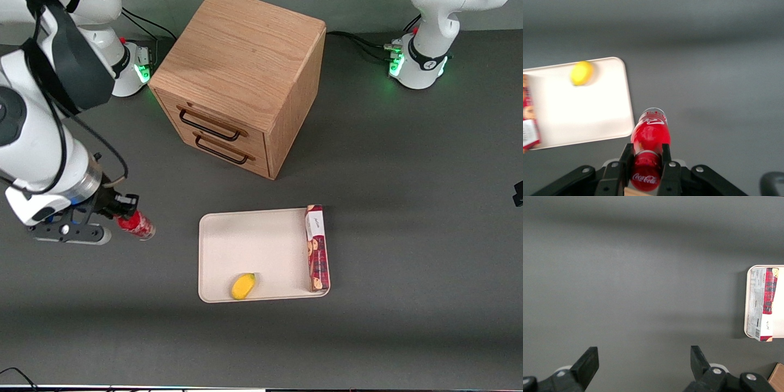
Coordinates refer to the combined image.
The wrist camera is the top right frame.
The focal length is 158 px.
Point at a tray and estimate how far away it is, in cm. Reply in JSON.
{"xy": [584, 118], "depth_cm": 51.3}
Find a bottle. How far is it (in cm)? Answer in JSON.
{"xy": [650, 151], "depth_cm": 13.8}
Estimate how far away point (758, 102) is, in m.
0.524
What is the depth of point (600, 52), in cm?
49.9
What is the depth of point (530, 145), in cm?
47.6
